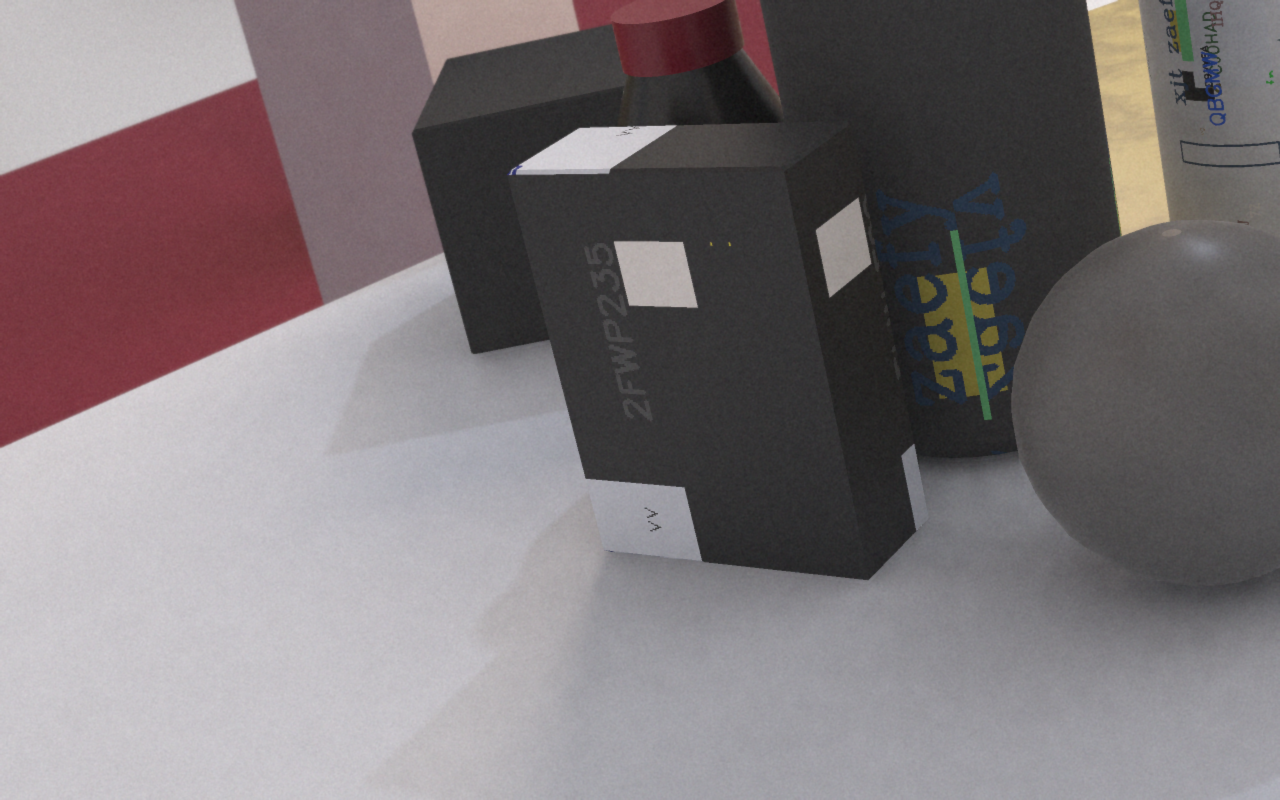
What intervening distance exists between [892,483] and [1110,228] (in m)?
0.083

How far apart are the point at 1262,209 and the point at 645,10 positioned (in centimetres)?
16.0

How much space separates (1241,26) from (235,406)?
30.7 cm

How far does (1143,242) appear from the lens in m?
0.435

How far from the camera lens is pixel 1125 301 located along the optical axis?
0.424 meters

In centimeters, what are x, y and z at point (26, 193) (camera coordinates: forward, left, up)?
(487.1, 130.9, 44.0)

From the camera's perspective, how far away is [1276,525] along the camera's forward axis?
422 mm

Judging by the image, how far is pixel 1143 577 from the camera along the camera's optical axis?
1.518ft

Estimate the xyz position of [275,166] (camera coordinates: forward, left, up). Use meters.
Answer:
(4.610, 0.736, 0.471)

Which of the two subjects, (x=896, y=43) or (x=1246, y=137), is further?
(x=1246, y=137)

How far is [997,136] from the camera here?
49.3 centimetres

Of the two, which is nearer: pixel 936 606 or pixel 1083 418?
pixel 1083 418

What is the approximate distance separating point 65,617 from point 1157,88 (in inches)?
11.89

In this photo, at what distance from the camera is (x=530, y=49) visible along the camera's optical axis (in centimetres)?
69.8

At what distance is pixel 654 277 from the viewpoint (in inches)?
19.00

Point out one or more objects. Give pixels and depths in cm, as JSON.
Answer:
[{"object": "box", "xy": [724, 343], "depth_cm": 48.0}]

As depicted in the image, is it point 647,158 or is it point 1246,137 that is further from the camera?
point 1246,137

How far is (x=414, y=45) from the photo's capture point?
5.837 feet
